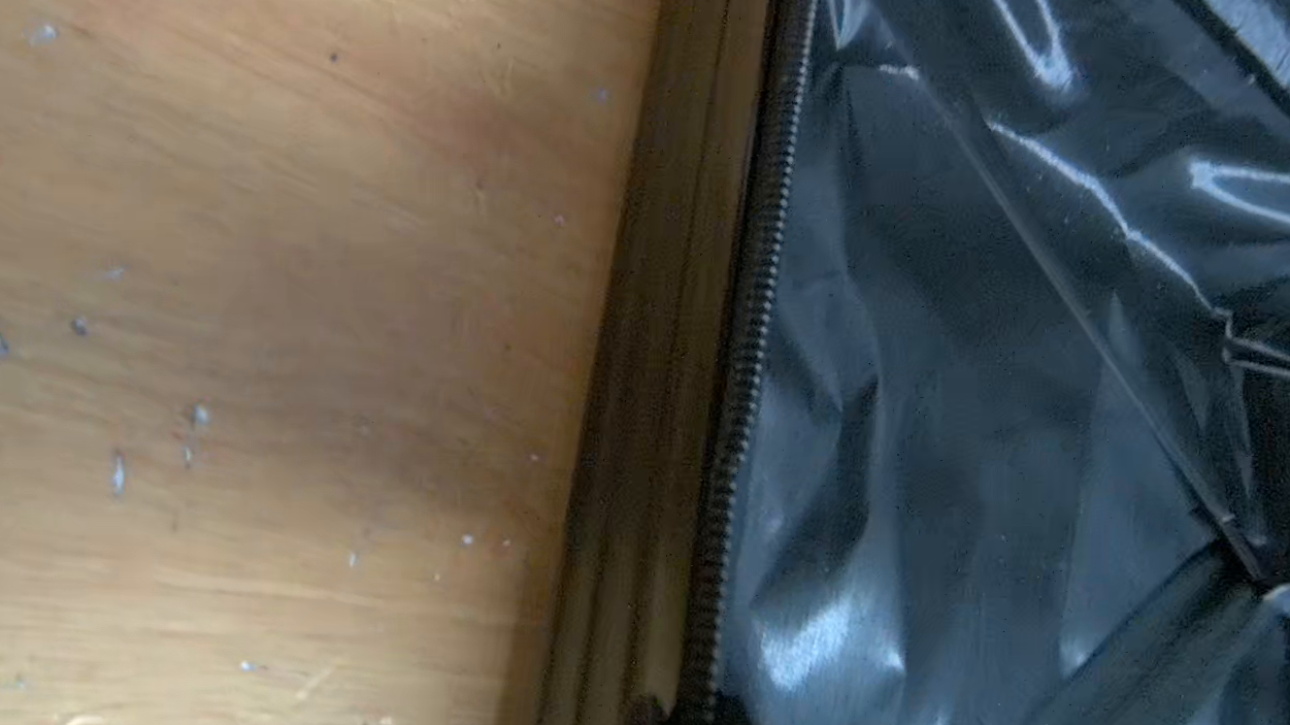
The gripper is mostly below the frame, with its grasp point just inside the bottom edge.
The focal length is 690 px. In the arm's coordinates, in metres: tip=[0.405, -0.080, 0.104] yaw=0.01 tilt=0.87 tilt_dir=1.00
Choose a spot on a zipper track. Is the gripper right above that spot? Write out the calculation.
Zipper track: pixel (762, 267)
Spot straight below the gripper: (454, 621)
Gap right in the image ~ 0.005 m
Gap up in the image ~ 0.056 m
Image right, in the arm's axes = (cos(yaw), sin(yaw)) = (cos(0.01), sin(0.01)) = (1.000, 0.010)
Image up, in the arm's axes = (-sin(yaw), cos(yaw)) = (-0.010, 1.000)
Move = gap right * image right + gap up * image up = 0.005 * (1.000, 0.010) + 0.056 * (-0.010, 1.000) = (0.004, 0.056) m
New position = tip + move = (0.405, -0.080) + (0.004, 0.056) = (0.409, -0.024) m
Length of the move = sqrt(0.004**2 + 0.056**2) = 0.056 m
Lined up (within 0.02 m)? 0.056 >= 0.02, so no
